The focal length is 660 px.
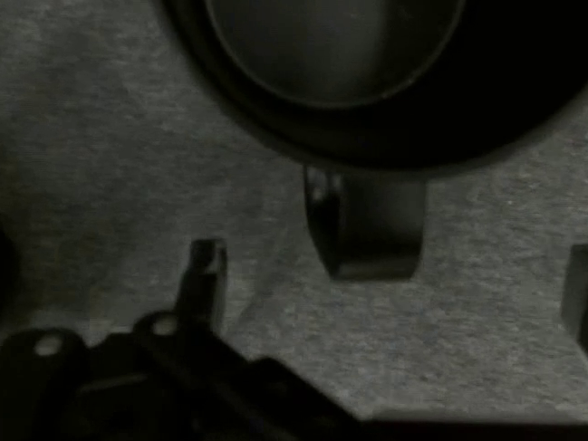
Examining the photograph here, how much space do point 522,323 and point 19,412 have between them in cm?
18.0

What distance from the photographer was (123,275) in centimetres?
21.6

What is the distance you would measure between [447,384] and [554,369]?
3.7cm

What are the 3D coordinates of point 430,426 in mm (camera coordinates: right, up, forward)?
(20, -30, 97)

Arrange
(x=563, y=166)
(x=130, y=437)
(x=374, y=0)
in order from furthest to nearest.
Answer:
(x=563, y=166)
(x=374, y=0)
(x=130, y=437)

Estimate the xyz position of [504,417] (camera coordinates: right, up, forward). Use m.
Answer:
(0.074, -0.069, 0.237)

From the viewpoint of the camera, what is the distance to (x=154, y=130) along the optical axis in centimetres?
20.6

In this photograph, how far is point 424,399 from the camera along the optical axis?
23.8 centimetres

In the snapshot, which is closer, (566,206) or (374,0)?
(374,0)

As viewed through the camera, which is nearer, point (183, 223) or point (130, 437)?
point (130, 437)

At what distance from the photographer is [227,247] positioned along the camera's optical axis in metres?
0.216

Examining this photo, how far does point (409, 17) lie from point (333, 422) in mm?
144

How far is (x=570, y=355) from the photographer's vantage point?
0.762 ft

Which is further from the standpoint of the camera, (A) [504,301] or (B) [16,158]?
(A) [504,301]

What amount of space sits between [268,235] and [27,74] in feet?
0.295

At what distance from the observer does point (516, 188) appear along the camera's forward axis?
0.219 metres

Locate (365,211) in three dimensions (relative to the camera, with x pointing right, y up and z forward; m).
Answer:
(0.018, 0.002, 0.169)

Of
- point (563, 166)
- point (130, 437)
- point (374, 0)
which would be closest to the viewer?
point (130, 437)

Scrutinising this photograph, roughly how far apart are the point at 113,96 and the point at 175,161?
27mm

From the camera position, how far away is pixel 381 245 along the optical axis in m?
0.173

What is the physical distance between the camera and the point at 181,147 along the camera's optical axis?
8.21 inches

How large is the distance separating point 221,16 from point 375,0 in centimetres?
4.6

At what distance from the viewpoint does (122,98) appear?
0.203 m
